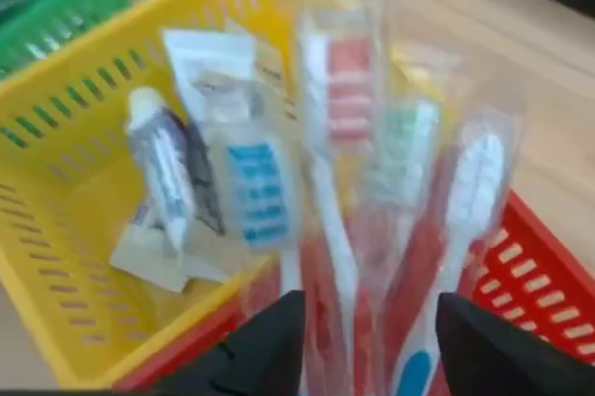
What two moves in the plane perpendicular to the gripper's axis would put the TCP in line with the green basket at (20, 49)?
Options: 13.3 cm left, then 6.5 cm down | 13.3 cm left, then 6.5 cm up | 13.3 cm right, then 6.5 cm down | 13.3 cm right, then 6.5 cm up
13.3 cm left, then 6.5 cm up
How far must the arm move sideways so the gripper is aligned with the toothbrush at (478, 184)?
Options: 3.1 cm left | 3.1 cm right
3.1 cm right
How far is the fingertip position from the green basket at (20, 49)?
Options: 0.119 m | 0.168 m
0.168 m
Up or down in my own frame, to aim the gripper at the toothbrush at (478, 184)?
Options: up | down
up
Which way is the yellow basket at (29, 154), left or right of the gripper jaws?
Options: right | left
left
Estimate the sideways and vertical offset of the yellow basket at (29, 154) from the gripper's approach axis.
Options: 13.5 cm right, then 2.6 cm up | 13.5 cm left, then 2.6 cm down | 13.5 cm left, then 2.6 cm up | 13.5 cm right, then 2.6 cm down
13.5 cm left, then 2.6 cm up
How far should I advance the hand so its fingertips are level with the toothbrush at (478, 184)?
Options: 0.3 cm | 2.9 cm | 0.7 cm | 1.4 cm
2.9 cm
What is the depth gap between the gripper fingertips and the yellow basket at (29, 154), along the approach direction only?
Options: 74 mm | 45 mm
74 mm
